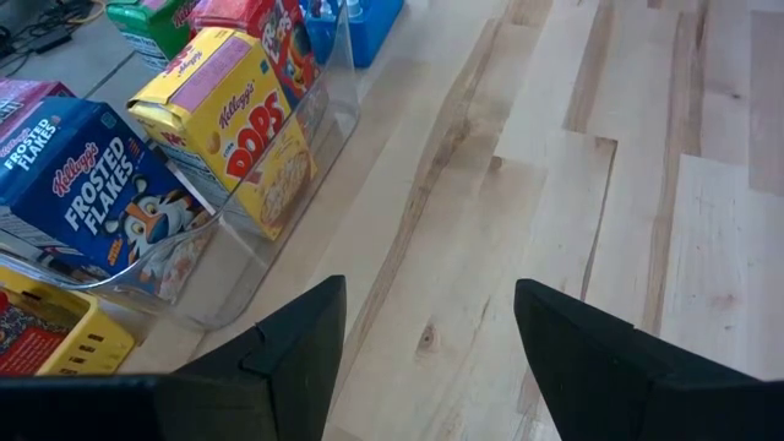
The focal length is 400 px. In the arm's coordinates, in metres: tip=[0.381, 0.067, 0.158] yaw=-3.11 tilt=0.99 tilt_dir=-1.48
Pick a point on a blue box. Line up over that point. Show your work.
Blue box: at (96, 201)
Spot straight below the gripper: (437, 409)
Offset right in the image ≈ -0.178 m
Offset up in the image ≈ 0.087 m
Image right, in the arm's axes = (cos(yaw), sin(yaw)) = (cos(-3.11), sin(-3.11)) = (-1.000, -0.032)
Image up, in the arm's axes = (-sin(yaw), cos(yaw)) = (0.032, -1.000)
Move = offset right × image right + offset up × image up = -0.178 × (-1.000, -0.032) + 0.087 × (0.032, -1.000) = (0.181, -0.081) m
Goal = tip + move = (0.381, 0.067) + (0.181, -0.081) = (0.562, -0.014) m
Distance to move = √(0.181² + (-0.081)²) = 0.198 m
Lined up already (within 0.02 m)? 0.198 ≥ 0.02, so no
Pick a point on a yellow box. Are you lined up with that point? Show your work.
Yellow box: at (211, 109)
Spot straight below the gripper: (437, 409)
Offset right in the image ≈ -0.109 m
Offset up in the image ≈ 0.122 m
Image right, in the arm's axes = (cos(yaw), sin(yaw)) = (cos(-3.11), sin(-3.11)) = (-1.000, -0.032)
Image up, in the arm's axes = (-sin(yaw), cos(yaw)) = (0.032, -1.000)
Move = offset right × image right + offset up × image up = -0.109 × (-1.000, -0.032) + 0.122 × (0.032, -1.000) = (0.113, -0.119) m
Goal = tip + move = (0.381, 0.067) + (0.113, -0.119) = (0.494, -0.052) m
Distance to move = √(0.113² + (-0.119)²) = 0.164 m
Lined up (within 0.02 m)? 0.164 ≥ 0.02, so no
